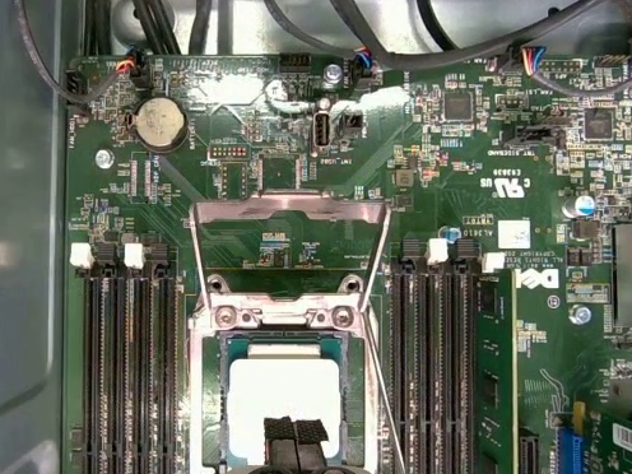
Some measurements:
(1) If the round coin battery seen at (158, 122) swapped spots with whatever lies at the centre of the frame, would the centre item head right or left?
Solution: Left
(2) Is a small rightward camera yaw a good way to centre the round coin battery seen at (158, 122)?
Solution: No
